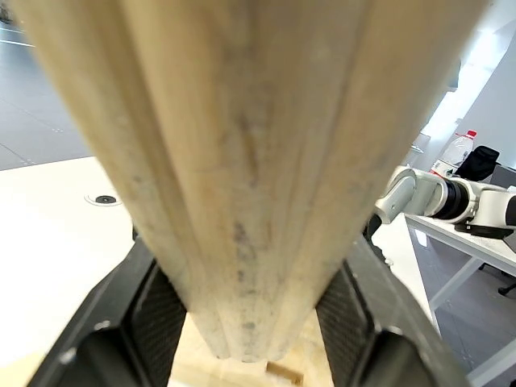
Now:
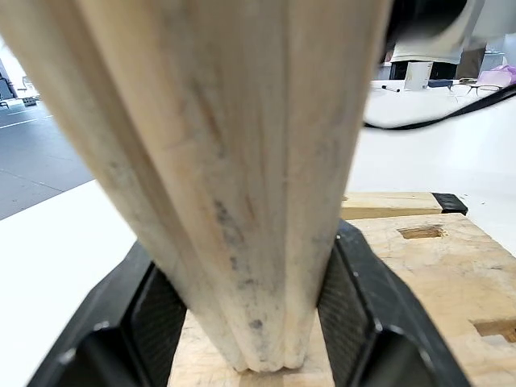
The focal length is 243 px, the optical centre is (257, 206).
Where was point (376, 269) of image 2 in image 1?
on the gripper
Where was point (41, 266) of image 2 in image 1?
[26, 246]
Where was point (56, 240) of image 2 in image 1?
[38, 226]
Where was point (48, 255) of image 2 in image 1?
[32, 238]
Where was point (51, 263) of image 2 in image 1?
[35, 245]
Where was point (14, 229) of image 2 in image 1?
out of view
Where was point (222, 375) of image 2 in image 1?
hidden
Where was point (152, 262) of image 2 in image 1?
on the gripper
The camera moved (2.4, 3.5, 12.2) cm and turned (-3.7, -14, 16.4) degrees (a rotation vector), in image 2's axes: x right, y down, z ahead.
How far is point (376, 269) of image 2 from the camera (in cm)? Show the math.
Same point in image 1: it moves with the camera, so can't triangulate
Depth ≈ 5.9 cm
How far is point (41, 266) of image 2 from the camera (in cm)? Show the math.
Same point in image 1: (26, 246)
Lens distortion: small
Corrected for the turn = (26, 246) rotated by (3.7, 14, -16.4) degrees = (135, 270)
Disparity in x = 135 − 41 = 94 px
Pixels from centre = 135 − 257 = -122 px
Depth = (focal length × move right − pixels from centre × move ahead) / disparity = (243 × 2.4 − (-122) × 12.2) / 94 = (583.2 − (-1488.4)) / 94 = 2071.6 / 94 = 22.0 cm
